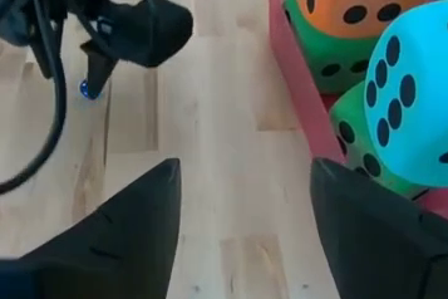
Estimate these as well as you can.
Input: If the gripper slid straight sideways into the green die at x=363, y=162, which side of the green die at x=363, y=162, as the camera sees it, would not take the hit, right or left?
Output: right
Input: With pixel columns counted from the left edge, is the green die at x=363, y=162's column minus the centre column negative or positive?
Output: positive
